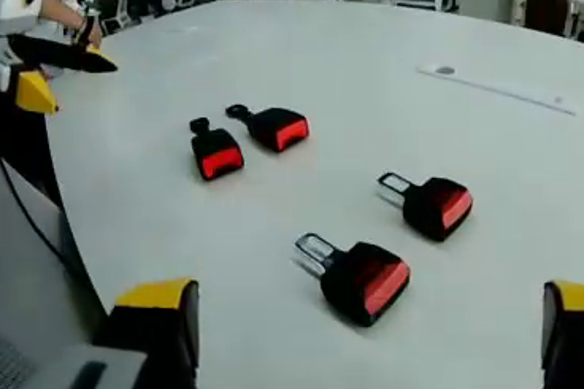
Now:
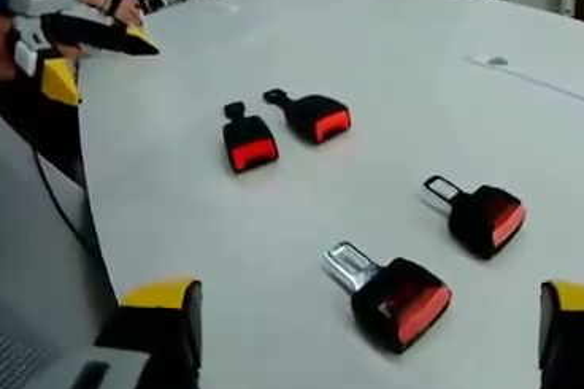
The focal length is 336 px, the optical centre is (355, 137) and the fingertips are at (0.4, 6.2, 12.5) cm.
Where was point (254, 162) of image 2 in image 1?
[222, 170]
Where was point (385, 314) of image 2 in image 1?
[351, 292]
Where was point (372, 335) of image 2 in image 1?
[340, 312]
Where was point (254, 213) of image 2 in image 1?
[224, 214]
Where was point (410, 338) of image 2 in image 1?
[376, 312]
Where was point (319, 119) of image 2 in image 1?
[280, 129]
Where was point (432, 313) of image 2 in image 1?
[394, 288]
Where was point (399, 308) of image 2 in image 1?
[363, 286]
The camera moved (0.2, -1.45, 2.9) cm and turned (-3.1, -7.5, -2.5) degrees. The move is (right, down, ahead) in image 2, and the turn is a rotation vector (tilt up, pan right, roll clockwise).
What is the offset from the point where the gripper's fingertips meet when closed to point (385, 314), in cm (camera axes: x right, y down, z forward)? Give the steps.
In image 1: (351, 292)
Lens distortion: too large to triangulate
Depth by eye ≈ 17.2 cm
Right of the camera ≈ 1.7 cm
Down from the camera ≈ 10.1 cm
Offset = (right, down, depth) − fingertips = (1.7, 10.1, 17.2) − (0.4, 6.2, 12.5) = (1.3, 3.9, 4.7) cm
If I closed now, would that point be between the fingertips? no
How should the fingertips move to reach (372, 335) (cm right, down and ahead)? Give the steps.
In image 1: (340, 312)
Lens distortion: too large to triangulate
Depth by eye ≈ 18.3 cm
Right of the camera ≈ 1.0 cm
Down from the camera ≈ 12.4 cm
Offset = (right, down, depth) − fingertips = (1.0, 12.4, 18.3) − (0.4, 6.2, 12.5) = (0.6, 6.2, 5.8) cm
If I closed now, would that point be between the fingertips? no
